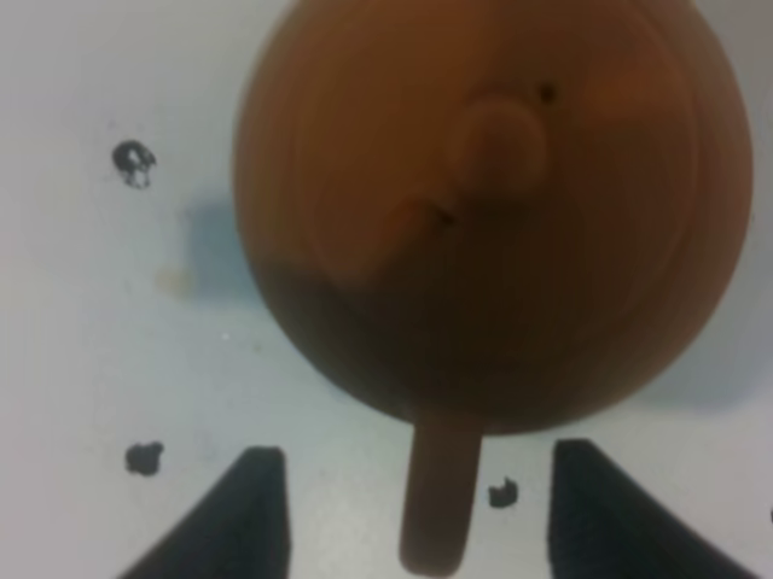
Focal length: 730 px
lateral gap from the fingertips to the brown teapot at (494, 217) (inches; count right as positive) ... +0.4
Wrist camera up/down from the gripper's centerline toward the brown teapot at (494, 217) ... up
